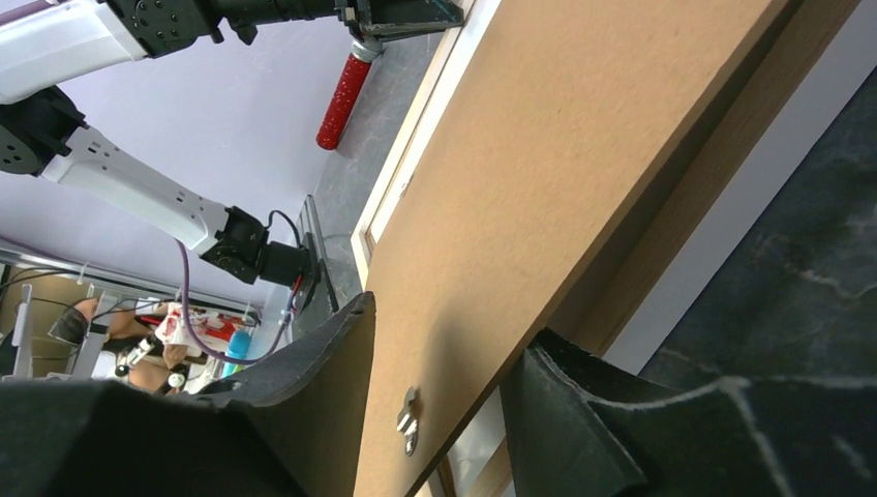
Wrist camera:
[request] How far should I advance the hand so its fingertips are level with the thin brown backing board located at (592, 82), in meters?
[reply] 0.036 meters
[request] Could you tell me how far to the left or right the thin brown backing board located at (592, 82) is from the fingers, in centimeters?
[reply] right 4.5 centimeters
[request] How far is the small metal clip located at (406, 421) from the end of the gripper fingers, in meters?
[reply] 0.041 meters
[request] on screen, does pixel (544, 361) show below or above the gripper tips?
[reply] below
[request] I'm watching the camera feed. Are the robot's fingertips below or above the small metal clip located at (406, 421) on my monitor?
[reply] above
